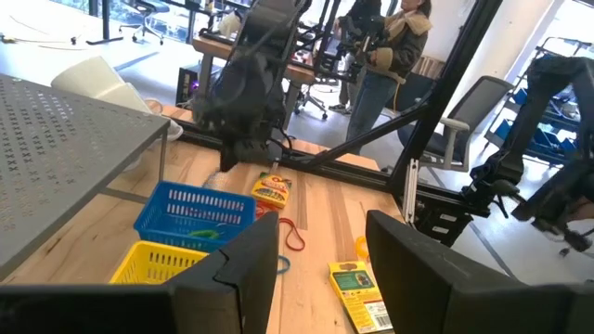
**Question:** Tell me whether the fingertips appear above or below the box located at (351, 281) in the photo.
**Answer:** In the photo, the fingertips are above the box located at (351, 281).

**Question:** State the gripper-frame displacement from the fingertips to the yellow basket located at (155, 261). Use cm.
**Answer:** To land the fingertips on the yellow basket, translate the gripper 18.4 cm to the left, 17.2 cm down and 20.4 cm forward.

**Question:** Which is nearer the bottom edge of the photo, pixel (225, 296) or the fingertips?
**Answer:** Pixel (225, 296) is closer to the bottom edge than the fingertips.

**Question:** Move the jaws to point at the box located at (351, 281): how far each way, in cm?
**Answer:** The gripper is lined up with the box located at (351, 281) once it moves 6.9 cm to the right and 26.3 cm down.

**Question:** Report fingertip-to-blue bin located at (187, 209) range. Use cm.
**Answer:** The Euclidean distance from the gripper fingertips to the blue bin located at (187, 209) is 41.6 cm.

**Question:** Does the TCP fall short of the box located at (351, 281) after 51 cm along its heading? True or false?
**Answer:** false

